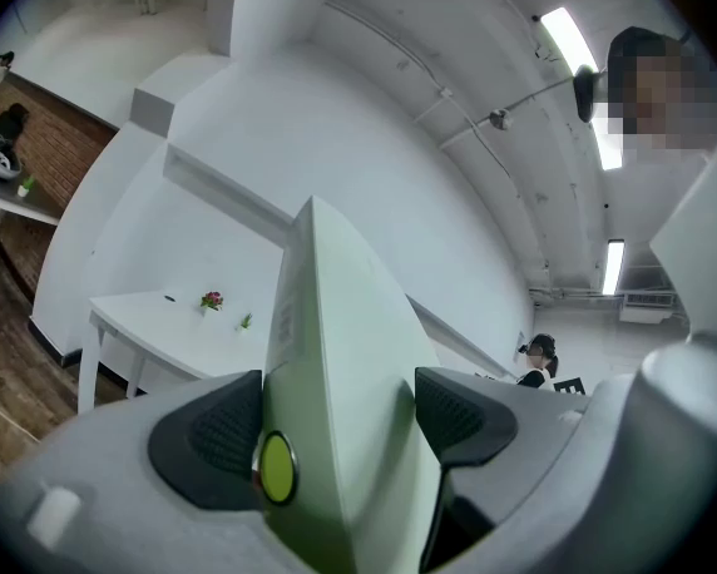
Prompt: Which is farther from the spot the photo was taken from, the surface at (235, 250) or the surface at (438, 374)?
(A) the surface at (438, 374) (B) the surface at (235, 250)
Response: B

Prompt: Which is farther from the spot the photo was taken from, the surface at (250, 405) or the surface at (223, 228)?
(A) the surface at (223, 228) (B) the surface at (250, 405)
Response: A

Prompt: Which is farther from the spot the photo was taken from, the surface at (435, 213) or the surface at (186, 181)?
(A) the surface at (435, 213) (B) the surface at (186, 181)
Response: A

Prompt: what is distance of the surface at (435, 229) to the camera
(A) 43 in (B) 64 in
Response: B

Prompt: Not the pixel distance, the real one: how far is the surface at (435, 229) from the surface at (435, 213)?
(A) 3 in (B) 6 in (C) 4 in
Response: B

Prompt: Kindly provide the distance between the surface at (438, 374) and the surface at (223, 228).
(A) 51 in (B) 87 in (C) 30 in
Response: A

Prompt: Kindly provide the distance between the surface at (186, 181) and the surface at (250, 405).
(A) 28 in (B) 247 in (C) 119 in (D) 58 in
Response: D

